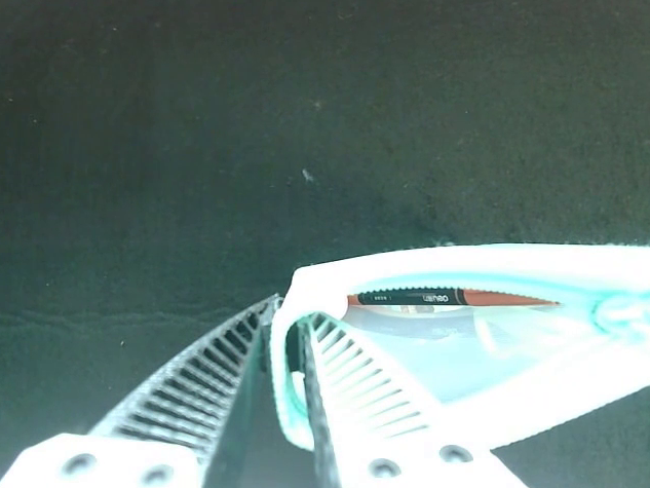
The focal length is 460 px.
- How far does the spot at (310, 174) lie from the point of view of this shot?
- 23.8cm.
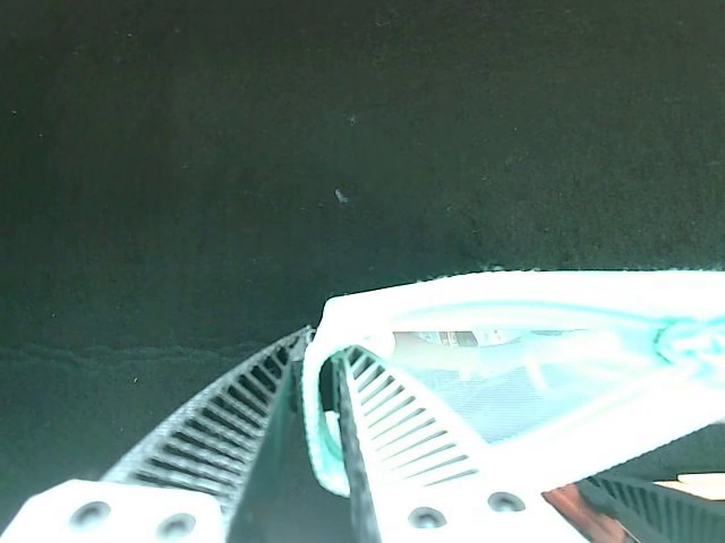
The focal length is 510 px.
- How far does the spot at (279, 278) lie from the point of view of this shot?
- 27.5cm.
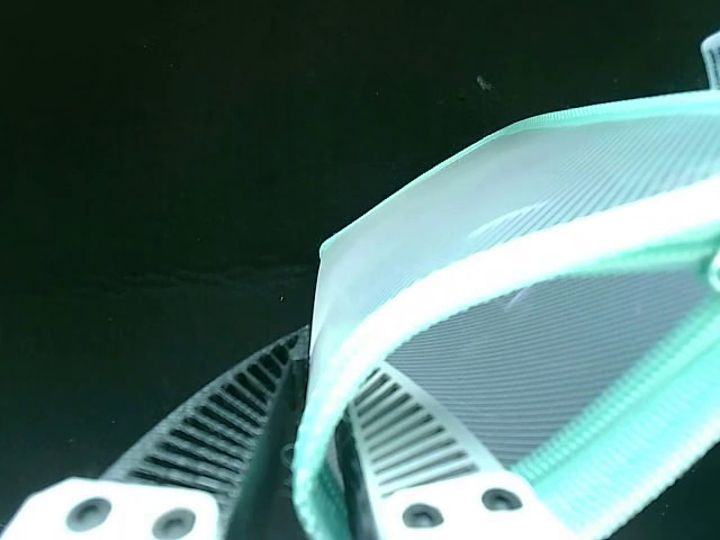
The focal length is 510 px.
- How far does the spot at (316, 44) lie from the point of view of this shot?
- 27.2cm.
